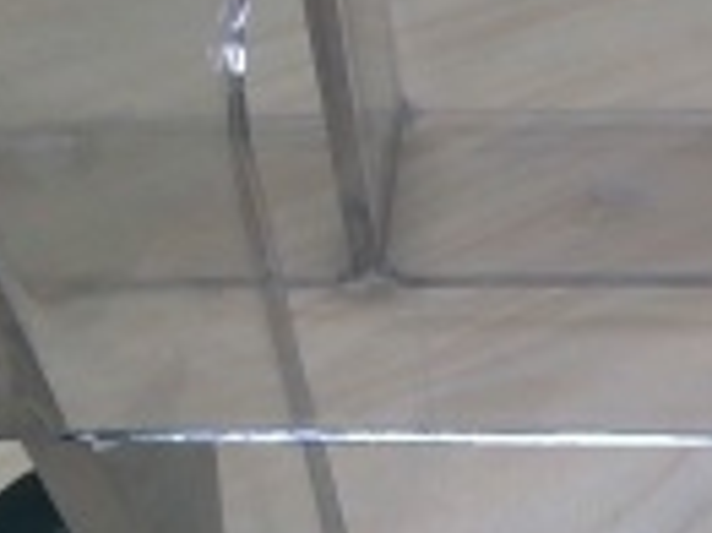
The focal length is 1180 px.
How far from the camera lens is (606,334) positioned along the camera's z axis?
0.186m

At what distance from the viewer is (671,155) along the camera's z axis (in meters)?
0.220

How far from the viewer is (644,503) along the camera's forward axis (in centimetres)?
16.1

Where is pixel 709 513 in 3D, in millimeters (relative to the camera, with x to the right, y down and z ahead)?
(49, 34, 158)

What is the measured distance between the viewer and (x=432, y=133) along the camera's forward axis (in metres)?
0.233

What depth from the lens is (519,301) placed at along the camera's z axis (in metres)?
0.195

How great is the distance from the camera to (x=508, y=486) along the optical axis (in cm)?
16.7

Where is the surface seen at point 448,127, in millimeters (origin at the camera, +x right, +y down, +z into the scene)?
(19, -27, 234)

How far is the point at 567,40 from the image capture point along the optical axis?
253 millimetres

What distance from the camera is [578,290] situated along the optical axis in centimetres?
19.5

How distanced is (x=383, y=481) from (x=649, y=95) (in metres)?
0.108

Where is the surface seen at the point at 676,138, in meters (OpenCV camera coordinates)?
(0.062, -0.025, 0.224)

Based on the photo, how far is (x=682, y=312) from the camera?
7.40 inches

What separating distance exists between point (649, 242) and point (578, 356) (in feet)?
0.101
